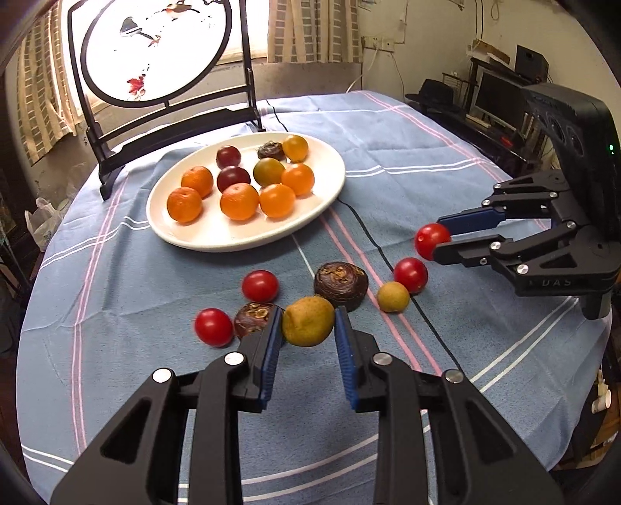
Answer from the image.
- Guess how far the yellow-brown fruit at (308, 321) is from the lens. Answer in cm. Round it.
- About 11 centimetres.
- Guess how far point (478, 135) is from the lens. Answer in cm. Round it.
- About 78 centimetres.
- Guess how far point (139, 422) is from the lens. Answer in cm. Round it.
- About 4 centimetres.
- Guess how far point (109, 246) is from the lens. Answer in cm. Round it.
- About 24 centimetres.
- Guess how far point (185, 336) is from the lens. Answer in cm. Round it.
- About 17 centimetres.
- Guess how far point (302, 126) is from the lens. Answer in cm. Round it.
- About 45 centimetres.
